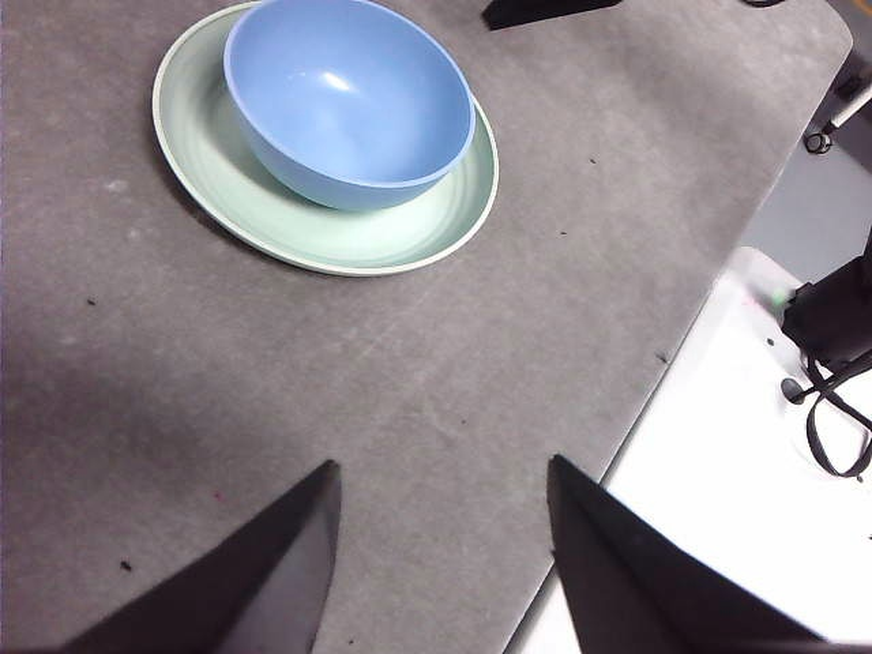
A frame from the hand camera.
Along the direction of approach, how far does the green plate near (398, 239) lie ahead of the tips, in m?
0.262 m

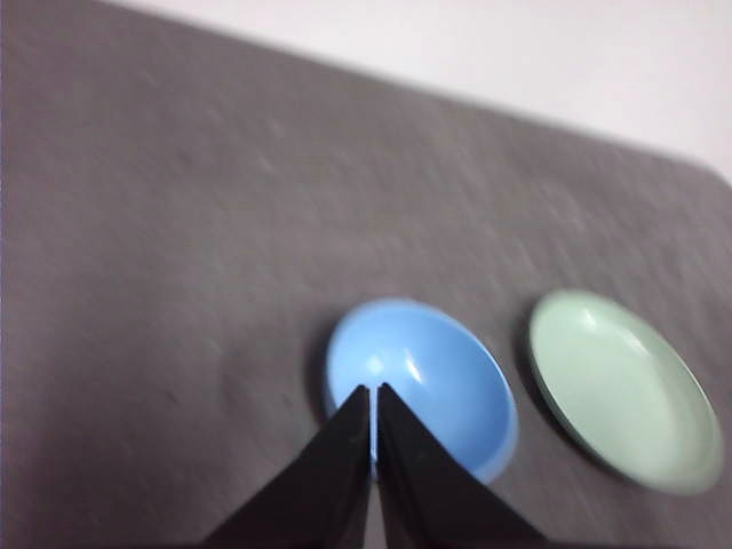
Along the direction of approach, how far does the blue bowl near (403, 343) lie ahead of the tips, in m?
0.250 m

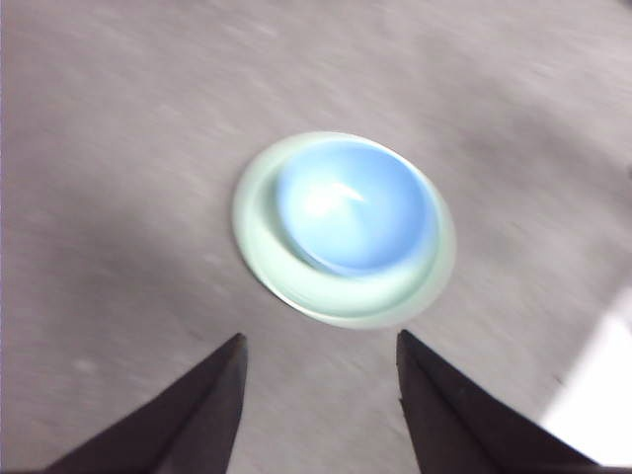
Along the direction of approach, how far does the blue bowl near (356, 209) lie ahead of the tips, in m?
0.327 m

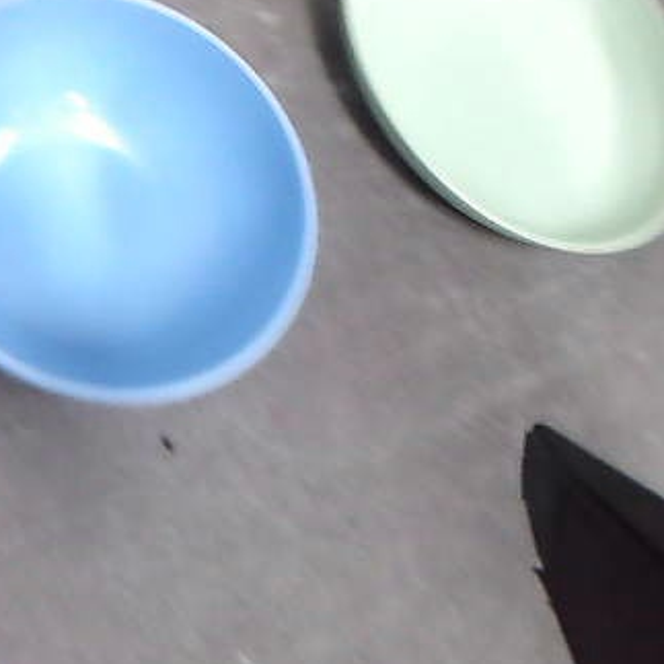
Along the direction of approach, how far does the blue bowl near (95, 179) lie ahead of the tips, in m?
0.219 m

